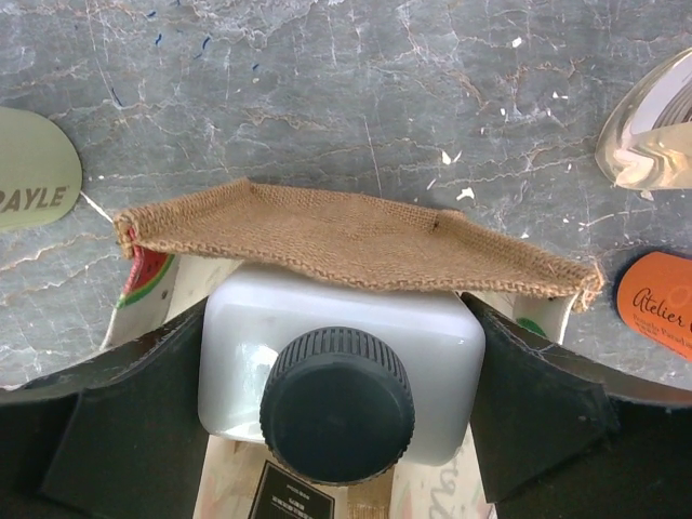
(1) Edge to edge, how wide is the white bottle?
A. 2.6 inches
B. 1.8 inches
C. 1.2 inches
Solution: B
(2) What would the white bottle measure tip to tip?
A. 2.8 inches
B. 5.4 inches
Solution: A
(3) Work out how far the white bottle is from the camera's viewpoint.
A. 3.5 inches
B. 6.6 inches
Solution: A
